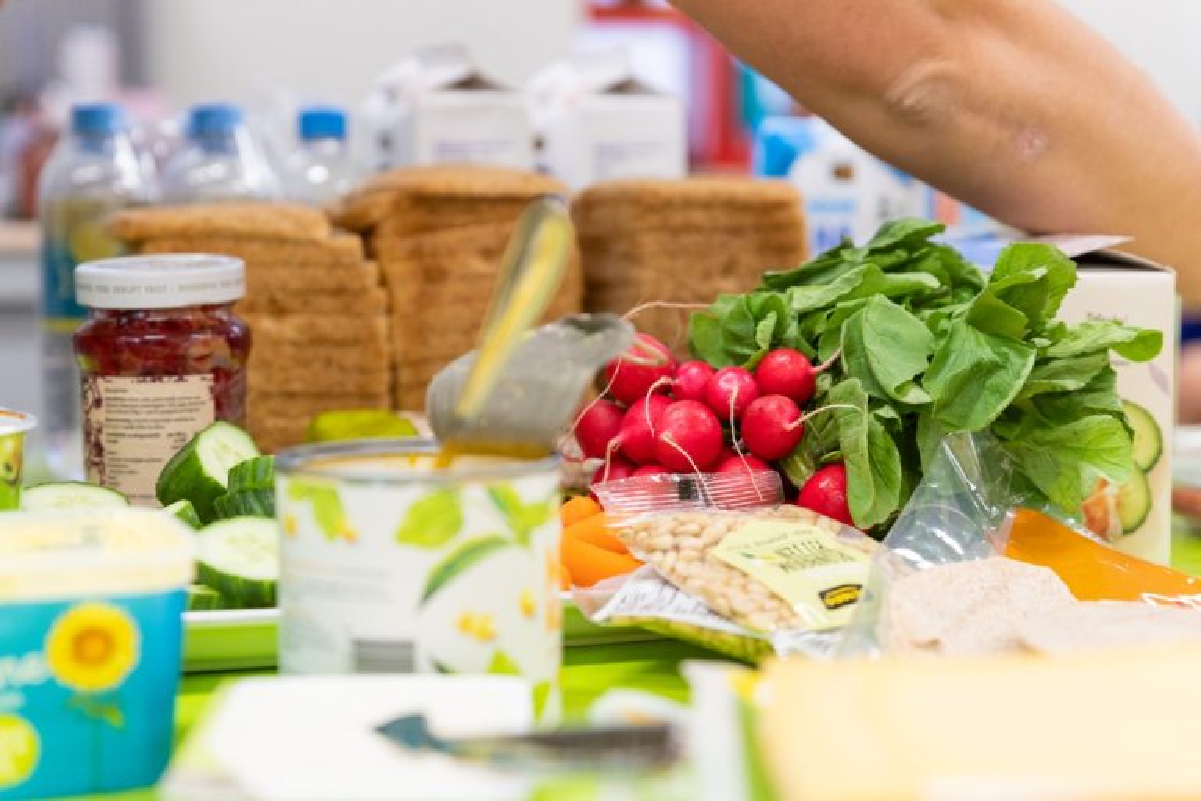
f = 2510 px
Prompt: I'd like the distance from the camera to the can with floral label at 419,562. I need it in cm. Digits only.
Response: 93.9

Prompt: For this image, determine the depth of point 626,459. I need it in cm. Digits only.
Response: 129.9

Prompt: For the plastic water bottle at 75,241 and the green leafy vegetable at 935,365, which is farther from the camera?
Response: plastic water bottle

